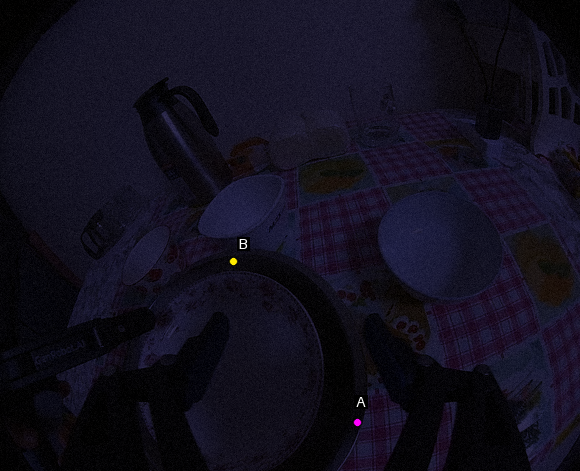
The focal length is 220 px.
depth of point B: 20.3 cm
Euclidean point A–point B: 16.7 cm
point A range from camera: 9.4 cm
